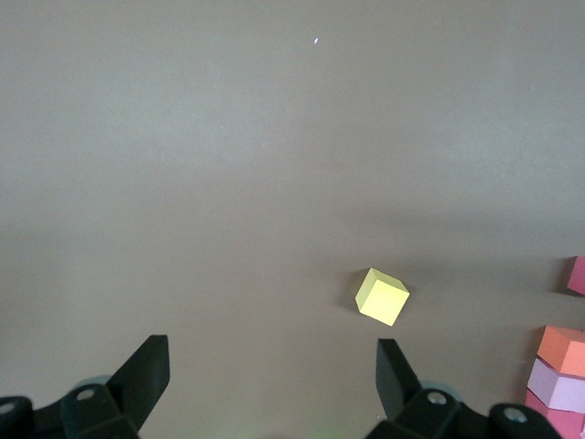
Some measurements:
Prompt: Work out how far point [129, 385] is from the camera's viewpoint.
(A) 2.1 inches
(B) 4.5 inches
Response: (B)

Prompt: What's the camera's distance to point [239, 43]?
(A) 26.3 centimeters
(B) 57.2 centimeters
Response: (B)

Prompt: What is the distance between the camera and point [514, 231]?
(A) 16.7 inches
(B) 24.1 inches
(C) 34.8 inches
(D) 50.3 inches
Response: (B)

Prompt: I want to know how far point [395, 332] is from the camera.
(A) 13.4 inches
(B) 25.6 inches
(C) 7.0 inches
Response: (B)

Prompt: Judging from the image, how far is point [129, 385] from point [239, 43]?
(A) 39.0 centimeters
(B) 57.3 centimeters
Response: (B)

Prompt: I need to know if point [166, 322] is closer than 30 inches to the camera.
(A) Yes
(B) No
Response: (A)

